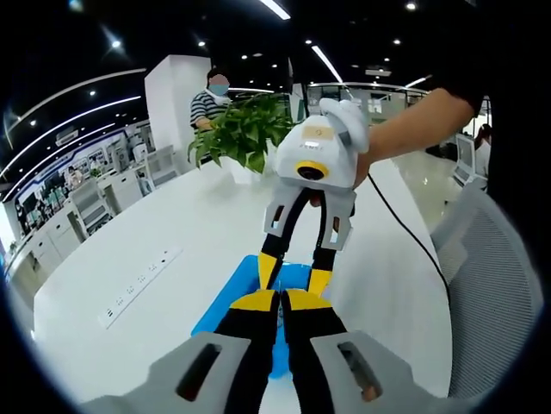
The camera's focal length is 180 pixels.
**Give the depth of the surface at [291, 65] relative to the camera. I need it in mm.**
Approximately 1459 millimetres.

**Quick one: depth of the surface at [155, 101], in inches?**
Estimated at 93.6 inches.

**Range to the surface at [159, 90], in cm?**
It's 224.3 centimetres away.

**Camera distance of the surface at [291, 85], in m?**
The camera is 1.654 metres from the surface at [291, 85].

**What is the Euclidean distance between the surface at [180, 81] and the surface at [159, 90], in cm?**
I get 44.6 centimetres.

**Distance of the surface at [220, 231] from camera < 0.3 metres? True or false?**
false

